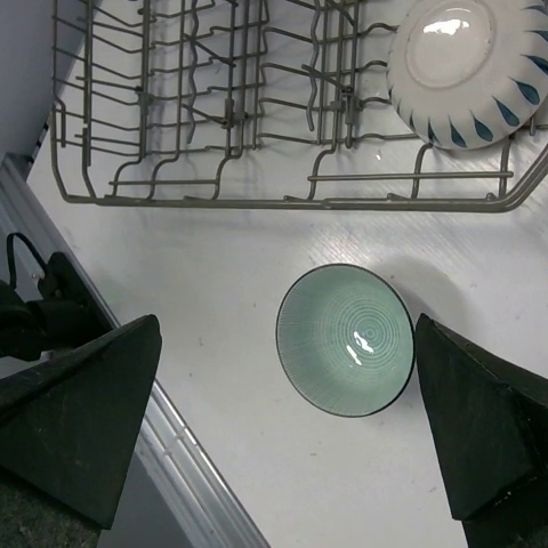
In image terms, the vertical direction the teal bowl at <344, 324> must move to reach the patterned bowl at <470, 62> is up.
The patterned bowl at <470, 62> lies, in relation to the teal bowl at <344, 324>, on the right side of it in the image.
